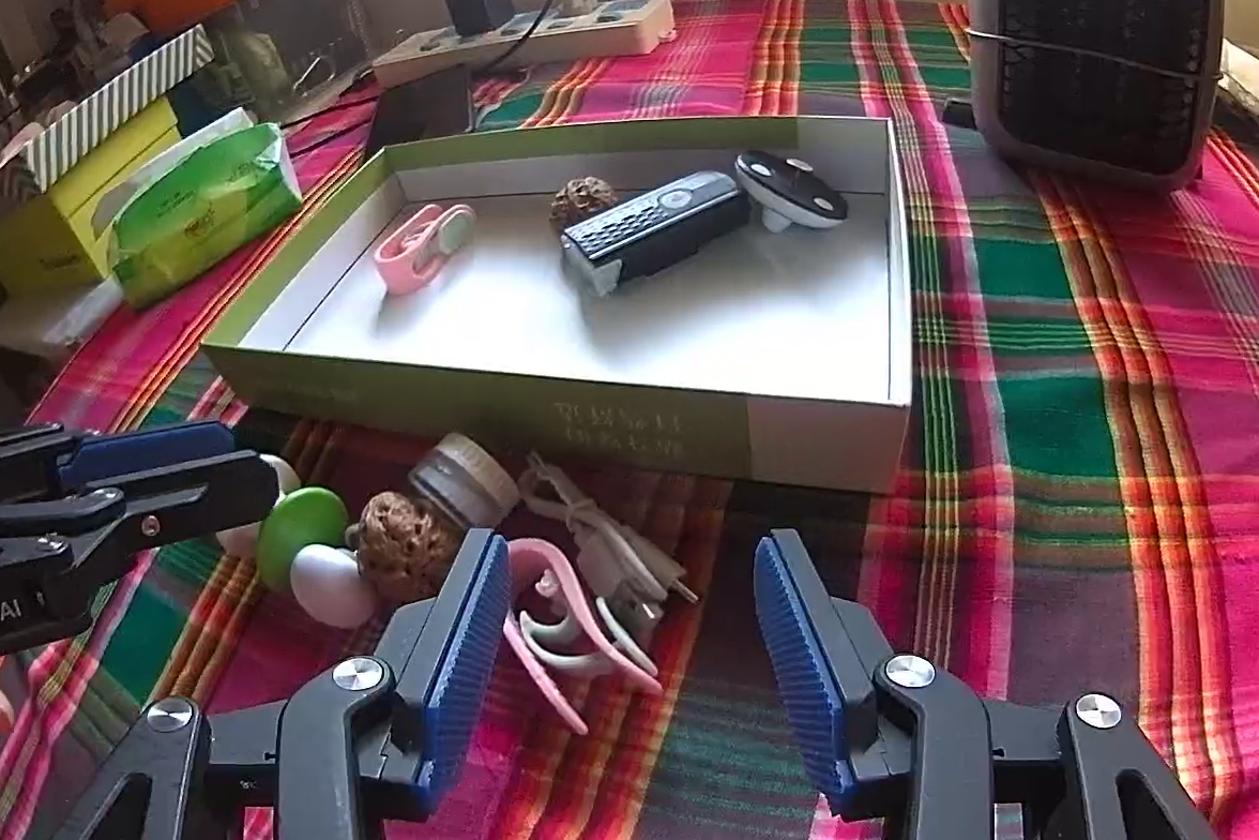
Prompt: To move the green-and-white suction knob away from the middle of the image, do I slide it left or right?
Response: left

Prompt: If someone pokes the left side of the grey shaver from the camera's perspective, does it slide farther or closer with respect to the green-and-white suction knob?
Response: farther

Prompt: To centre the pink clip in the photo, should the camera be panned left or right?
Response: left

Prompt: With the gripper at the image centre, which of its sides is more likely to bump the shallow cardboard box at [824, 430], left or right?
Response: right

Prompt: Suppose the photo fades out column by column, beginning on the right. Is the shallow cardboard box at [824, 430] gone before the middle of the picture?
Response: yes

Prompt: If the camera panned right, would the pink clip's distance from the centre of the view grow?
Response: yes

